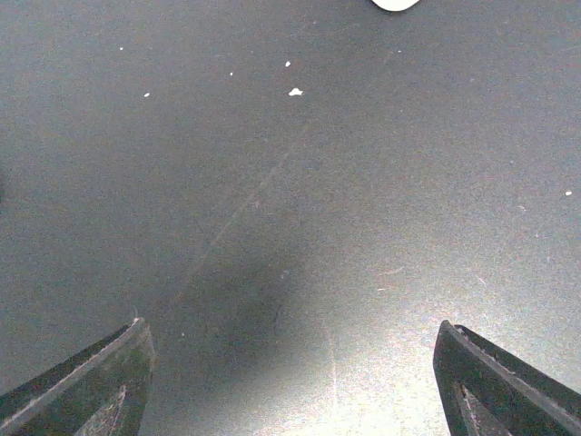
Query: So how far away from us is the spot at pixel (x=562, y=170) in this picture? Report lengths in centimetres. Use a full sentence.
Result: From where the picture was taken, the spot at pixel (x=562, y=170) is about 19.5 cm away.
Query: Report the point-to-point distance between the spot at pixel (x=139, y=177) and the spot at pixel (x=562, y=170). Report lengths in centimetres. Reply in plain English.
Result: Straight-line distance, the spot at pixel (x=139, y=177) to the spot at pixel (x=562, y=170): 22.7 cm.
Query: I'd like the distance from the camera to the spot at pixel (x=35, y=168). Report lengths in centimetres. Use a full sentence.
Result: The spot at pixel (x=35, y=168) has a depth from the camera of 17.7 cm.
Query: Tell me: the spot at pixel (x=76, y=302) or the spot at pixel (x=318, y=109), which is nearer the camera? Use a full sentence.
Result: From the camera's viewpoint, the closer of the spot at pixel (x=76, y=302) and the spot at pixel (x=318, y=109) is the spot at pixel (x=76, y=302).
